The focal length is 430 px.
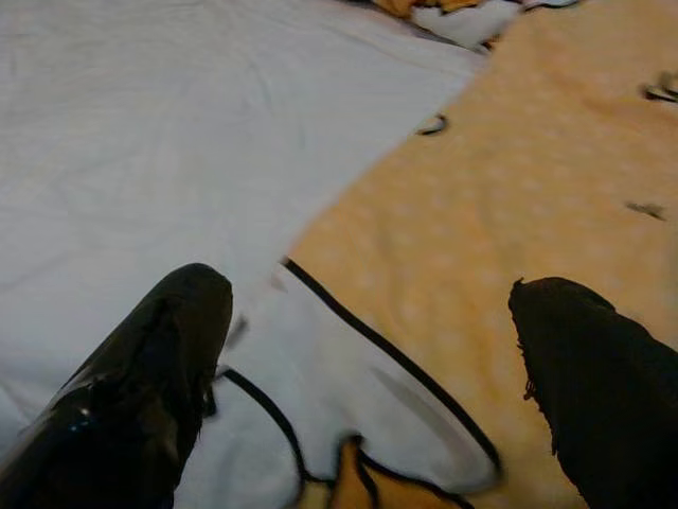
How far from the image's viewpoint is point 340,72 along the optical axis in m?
0.502

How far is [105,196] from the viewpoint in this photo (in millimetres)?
354

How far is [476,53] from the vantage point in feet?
1.698

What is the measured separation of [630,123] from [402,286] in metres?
0.256

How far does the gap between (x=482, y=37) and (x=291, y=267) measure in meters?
0.405

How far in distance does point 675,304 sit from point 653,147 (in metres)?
0.147

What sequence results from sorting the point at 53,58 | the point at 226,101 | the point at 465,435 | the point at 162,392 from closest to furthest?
1. the point at 162,392
2. the point at 465,435
3. the point at 226,101
4. the point at 53,58

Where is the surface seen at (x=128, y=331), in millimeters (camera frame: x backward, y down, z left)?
(-69, 13, 34)

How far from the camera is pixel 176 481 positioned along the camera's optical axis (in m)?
0.069

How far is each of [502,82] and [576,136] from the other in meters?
0.111

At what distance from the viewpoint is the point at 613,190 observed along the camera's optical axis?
0.310m

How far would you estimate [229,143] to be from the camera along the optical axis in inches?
15.86

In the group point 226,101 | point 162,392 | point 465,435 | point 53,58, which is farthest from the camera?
point 53,58

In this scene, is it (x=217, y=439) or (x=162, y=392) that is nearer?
(x=162, y=392)

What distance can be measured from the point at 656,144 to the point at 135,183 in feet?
1.398

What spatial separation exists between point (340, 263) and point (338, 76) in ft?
0.963

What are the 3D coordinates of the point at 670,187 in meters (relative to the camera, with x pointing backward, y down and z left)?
(-0.306, -0.047, -0.238)

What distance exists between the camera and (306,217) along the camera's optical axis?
326mm

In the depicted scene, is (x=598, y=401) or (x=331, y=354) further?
(x=331, y=354)

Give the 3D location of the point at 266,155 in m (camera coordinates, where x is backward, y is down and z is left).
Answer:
(-0.387, -0.087, 0.065)

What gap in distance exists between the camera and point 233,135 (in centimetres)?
41.3

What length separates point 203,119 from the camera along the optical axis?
1.428 ft

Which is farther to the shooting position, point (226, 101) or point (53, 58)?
point (53, 58)
